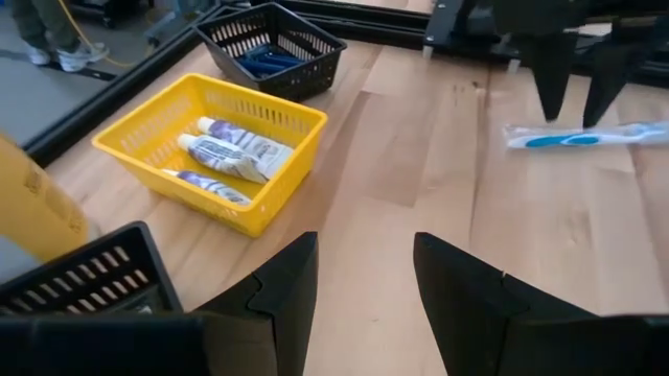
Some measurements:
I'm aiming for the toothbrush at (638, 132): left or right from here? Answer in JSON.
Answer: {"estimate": "right"}
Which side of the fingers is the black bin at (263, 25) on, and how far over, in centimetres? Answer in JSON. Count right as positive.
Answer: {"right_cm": -10.7}
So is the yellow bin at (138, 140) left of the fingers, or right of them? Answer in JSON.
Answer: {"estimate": "left"}
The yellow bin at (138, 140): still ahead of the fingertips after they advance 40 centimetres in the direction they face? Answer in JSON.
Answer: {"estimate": false}
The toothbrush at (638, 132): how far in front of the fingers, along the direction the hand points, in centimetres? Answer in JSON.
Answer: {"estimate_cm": 23.7}
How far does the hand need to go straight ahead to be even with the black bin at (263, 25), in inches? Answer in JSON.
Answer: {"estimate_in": 15.3}
